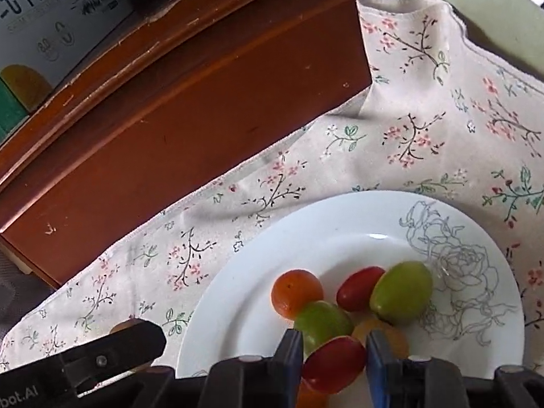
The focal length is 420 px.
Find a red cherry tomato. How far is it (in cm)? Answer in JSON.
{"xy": [354, 293], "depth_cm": 22.6}
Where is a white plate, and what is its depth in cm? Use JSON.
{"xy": [336, 236], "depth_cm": 27.6}
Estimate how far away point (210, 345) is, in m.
0.259
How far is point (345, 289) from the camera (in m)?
0.229
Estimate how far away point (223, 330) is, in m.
0.265
